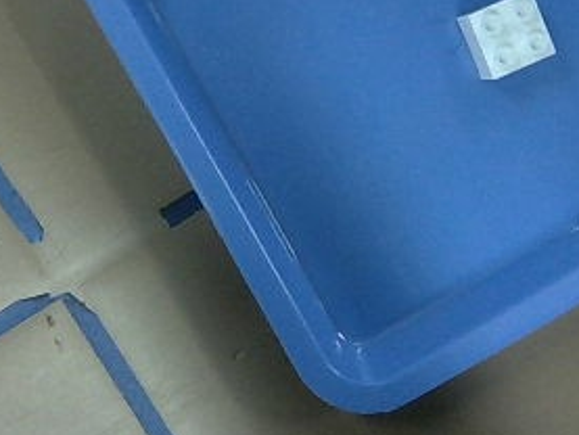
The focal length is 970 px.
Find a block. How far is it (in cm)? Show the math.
Position in the image: (506, 34)
Edge pixels: (472, 51), (543, 21)
Size in the image = sqrt((543 - 472)^2 + (51 - 21)^2) = 77 px
Actual size ≈ 3.6 cm
Depth = focal length * actual size / size in the image = 970 * 3.6 / 77 = 45.4 cm
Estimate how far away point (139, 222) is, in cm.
46.0
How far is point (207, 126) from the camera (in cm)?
44.6
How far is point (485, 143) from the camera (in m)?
0.468
